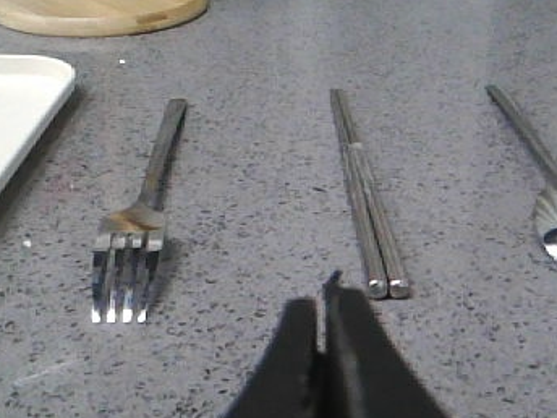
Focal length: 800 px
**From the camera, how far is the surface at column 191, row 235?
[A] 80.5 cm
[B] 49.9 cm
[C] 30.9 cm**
[C] 30.9 cm

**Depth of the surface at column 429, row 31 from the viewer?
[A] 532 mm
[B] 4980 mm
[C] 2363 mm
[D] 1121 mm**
[A] 532 mm

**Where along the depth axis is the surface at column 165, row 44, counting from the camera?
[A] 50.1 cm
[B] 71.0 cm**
[A] 50.1 cm

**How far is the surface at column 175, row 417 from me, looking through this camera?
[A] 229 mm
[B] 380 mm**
[A] 229 mm

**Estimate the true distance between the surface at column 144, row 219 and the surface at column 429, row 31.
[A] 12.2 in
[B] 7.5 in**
[A] 12.2 in

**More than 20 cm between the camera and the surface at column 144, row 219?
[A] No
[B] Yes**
[B] Yes

